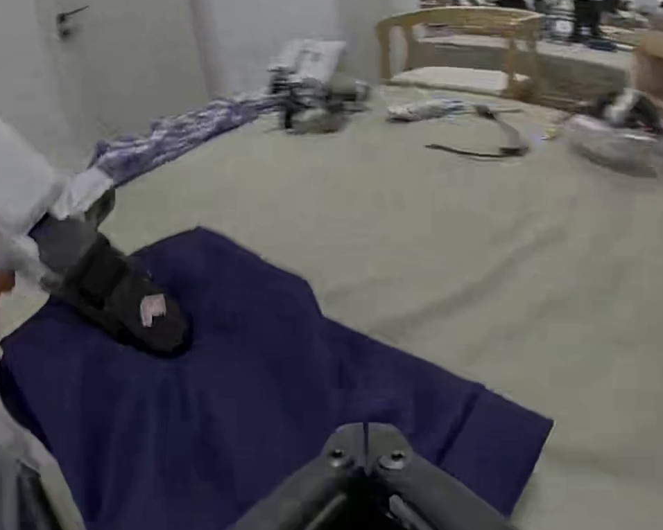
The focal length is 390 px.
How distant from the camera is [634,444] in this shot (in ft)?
0.64

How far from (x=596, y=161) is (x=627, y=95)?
0.20 m

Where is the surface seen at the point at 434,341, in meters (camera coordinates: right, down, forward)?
(0.082, 0.061, 0.304)

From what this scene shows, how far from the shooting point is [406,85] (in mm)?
1317

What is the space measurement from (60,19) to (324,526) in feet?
7.21

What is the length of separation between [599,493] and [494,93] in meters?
1.22

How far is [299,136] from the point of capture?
0.77m

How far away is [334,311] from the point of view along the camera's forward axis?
34.9 centimetres

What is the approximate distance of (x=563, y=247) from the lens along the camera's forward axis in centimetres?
37.5

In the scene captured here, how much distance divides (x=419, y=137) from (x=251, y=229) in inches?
15.12

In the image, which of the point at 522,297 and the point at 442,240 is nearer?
the point at 522,297

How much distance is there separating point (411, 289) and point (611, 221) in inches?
11.16

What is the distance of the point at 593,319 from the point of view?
290 millimetres

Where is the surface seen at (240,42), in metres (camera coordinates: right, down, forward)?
(-0.580, -1.343, 2.128)

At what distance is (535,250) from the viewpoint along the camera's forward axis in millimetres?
377

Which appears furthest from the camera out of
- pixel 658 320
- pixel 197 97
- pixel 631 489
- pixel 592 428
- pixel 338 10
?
pixel 338 10

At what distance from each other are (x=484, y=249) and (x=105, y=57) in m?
2.07

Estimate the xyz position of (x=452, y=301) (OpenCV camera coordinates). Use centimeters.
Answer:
(10.6, 3.3, 33.6)

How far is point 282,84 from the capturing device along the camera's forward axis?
3.646 ft

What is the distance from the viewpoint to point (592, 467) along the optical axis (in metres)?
0.19

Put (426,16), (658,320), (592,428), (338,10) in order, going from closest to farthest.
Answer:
(592,428)
(658,320)
(426,16)
(338,10)

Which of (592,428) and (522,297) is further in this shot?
(522,297)

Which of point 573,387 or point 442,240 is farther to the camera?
point 442,240
